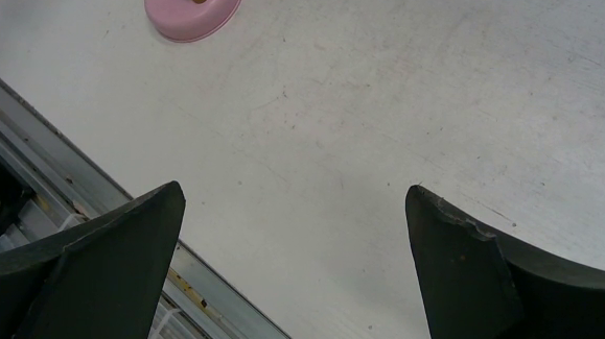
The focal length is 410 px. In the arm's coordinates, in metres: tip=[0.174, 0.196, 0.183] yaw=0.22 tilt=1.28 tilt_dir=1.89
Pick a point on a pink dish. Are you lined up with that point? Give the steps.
Pink dish: pixel (183, 20)
Where the gripper would land if lowered straight down: (373, 252)
Error right in the picture ≈ -0.174 m
Error up in the picture ≈ 0.227 m
Picture right, in the arm's axes = (cos(yaw), sin(yaw)) = (cos(0.22), sin(0.22)) = (0.976, 0.218)
Picture up, in the arm's axes = (-sin(yaw), cos(yaw)) = (-0.218, 0.976)
Move = error right × picture right + error up × picture up = -0.174 × (0.976, 0.218) + 0.227 × (-0.218, 0.976) = (-0.219, 0.184) m
Target = tip + move = (0.174, 0.196) + (-0.219, 0.184) = (-0.045, 0.380) m
Distance to move = √((-0.219)² + 0.184²) = 0.286 m
Lined up (within 0.02 m)? 0.286 ≥ 0.02, so no
